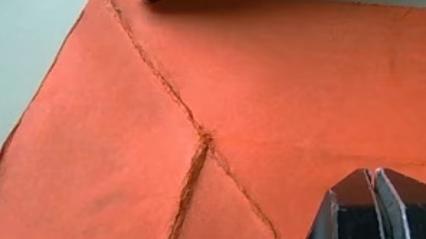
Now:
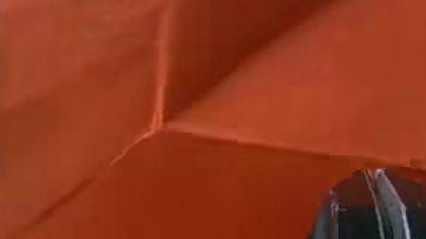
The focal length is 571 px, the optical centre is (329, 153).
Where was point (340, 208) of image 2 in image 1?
on the gripper
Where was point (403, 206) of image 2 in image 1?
on the gripper
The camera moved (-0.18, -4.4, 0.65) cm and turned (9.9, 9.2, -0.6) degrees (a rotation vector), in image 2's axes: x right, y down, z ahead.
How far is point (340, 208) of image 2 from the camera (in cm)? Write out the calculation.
In image 1: it moves with the camera, so can't triangulate
Depth ~ 7.7 cm
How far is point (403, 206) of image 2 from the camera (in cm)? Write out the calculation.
In image 1: it moves with the camera, so can't triangulate
Depth ~ 7.4 cm
